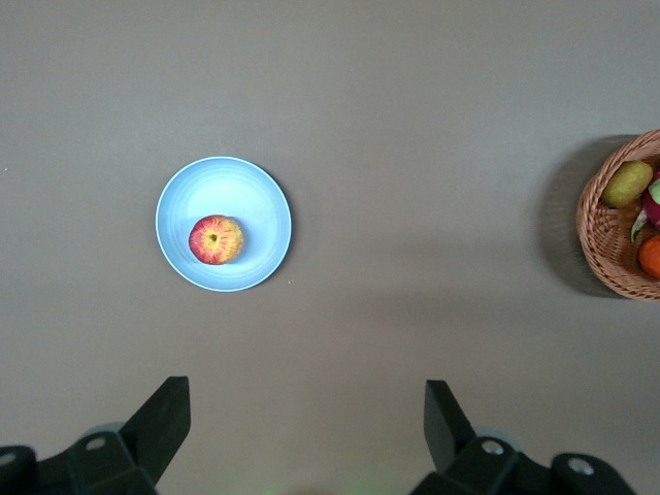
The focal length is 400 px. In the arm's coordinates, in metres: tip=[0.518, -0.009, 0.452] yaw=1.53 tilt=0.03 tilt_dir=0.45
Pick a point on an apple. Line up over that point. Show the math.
Apple: at (215, 240)
Where the gripper would land: (322, 257)
Error right in the picture ≈ -0.147 m
Error up in the picture ≈ 0.034 m
Picture right, in the arm's axes = (cos(yaw), sin(yaw)) = (cos(1.53), sin(1.53)) = (0.041, 0.999)
Picture up, in the arm's axes = (-sin(yaw), cos(yaw)) = (-0.999, 0.041)
Move = error right · picture right + error up · picture up = -0.147 · (0.041, 0.999) + 0.034 · (-0.999, 0.041) = (-0.040, -0.145) m
Target = tip + move = (0.518, -0.009) + (-0.040, -0.145) = (0.478, -0.154) m
Length of the move = √((-0.040)² + (-0.145)²) = 0.150 m
Lined up already (within 0.02 m)? 0.150 ≥ 0.02, so no
